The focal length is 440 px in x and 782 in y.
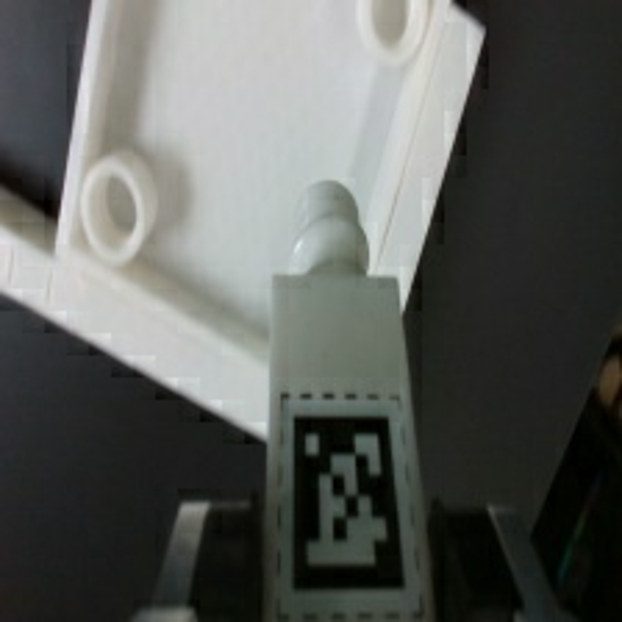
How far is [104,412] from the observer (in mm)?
284

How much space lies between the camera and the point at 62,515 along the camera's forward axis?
0.297 metres

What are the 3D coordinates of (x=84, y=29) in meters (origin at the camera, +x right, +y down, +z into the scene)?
(-0.125, -0.085, 0.239)

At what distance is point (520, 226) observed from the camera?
0.909ft

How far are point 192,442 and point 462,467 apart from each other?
7.32 inches

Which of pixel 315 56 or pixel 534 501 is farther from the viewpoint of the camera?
pixel 534 501

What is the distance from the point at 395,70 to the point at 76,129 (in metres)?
0.172

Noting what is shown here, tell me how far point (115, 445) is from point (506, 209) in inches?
10.43

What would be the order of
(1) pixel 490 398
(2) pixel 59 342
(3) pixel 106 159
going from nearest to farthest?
(3) pixel 106 159
(2) pixel 59 342
(1) pixel 490 398

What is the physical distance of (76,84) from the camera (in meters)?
0.244

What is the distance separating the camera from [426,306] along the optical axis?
0.931 ft

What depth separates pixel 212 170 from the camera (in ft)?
0.847

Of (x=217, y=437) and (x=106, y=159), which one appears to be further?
(x=217, y=437)

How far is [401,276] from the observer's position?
0.818 ft

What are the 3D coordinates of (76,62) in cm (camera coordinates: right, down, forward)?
(-13.2, -7.5, 24.2)

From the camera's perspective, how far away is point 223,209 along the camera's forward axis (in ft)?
0.862

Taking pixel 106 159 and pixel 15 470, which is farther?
pixel 15 470

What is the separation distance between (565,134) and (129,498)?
1.012 ft

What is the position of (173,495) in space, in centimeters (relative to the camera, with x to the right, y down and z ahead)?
(-9.7, 7.3, 29.9)

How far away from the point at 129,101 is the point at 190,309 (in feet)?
0.241

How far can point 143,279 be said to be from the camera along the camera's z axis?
0.252 metres

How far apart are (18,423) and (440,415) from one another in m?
0.276

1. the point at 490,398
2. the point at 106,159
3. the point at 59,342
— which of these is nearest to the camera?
the point at 106,159
